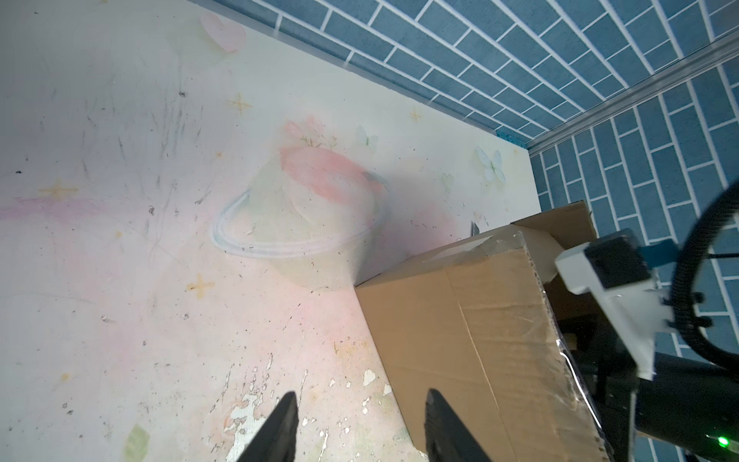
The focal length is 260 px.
Q1. What is the depth value of the surface at (327, 26)? Reply in plain English.
A1. The range from the camera to the surface at (327, 26) is 41.4 cm.

Q2. For this image, determine the depth of the surface at (425, 310). Reply in plain English.
A2. The depth at the surface at (425, 310) is 26.6 cm.

Q3. Estimate how far from the lens the surface at (76, 120) is. Reply in plain English.
A3. The camera sees the surface at (76, 120) at a depth of 24.8 cm.

Q4. How much farther than the surface at (315, 392) is the surface at (397, 101) from the camera? Reply in plain English.
A4. The difference in camera distance, the surface at (397, 101) minus the surface at (315, 392), is 18.5 cm.

Q5. Which is the more distant of the surface at (137, 32) and the surface at (96, 362)? Reply in plain English.
A5. Checking the surface at (137, 32) against the surface at (96, 362), the farther from the camera turns out to be the surface at (137, 32).

